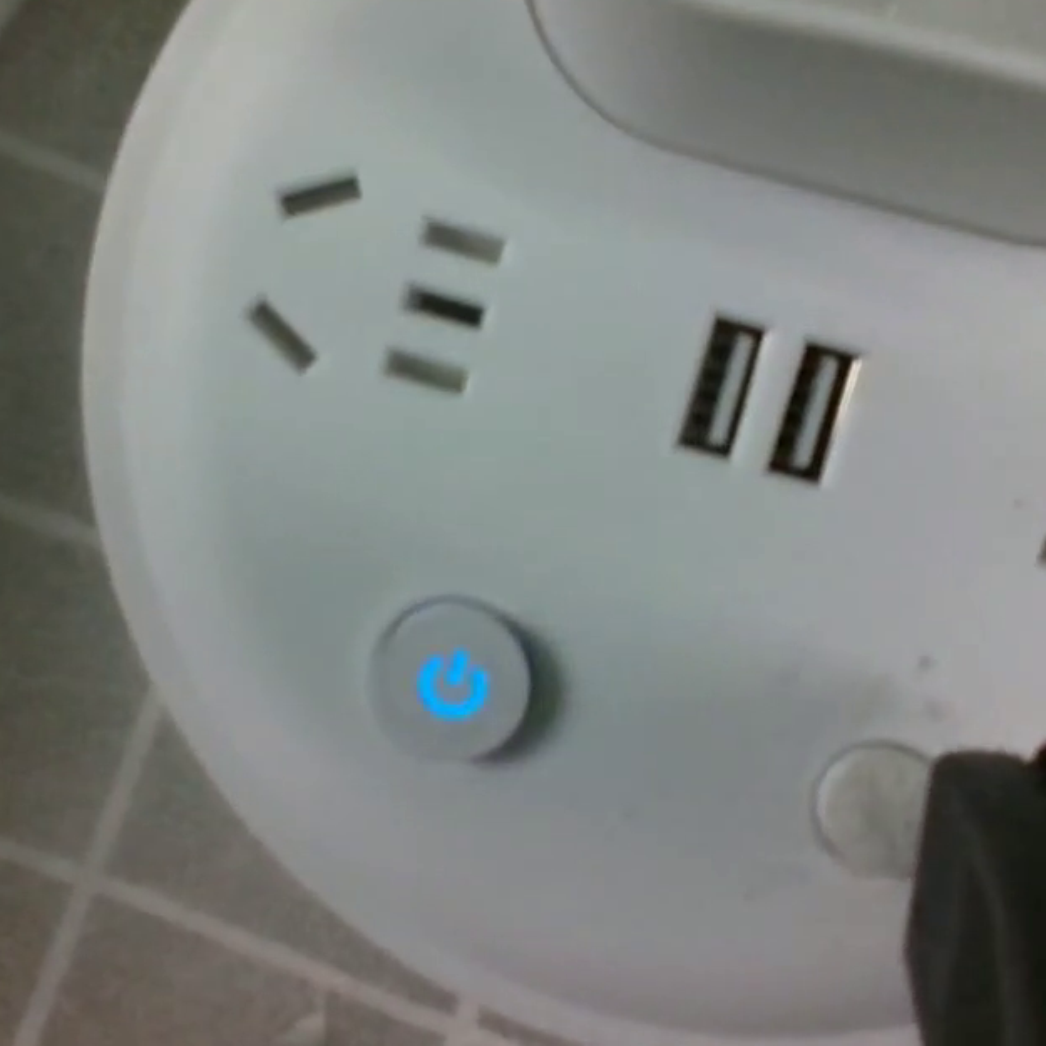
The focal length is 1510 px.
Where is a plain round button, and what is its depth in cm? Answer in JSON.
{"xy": [871, 804], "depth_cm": 15.2}
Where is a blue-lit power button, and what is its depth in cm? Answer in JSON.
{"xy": [451, 683], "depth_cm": 15.3}
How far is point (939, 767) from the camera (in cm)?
11.7
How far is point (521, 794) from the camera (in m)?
0.155
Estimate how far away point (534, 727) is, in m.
0.155
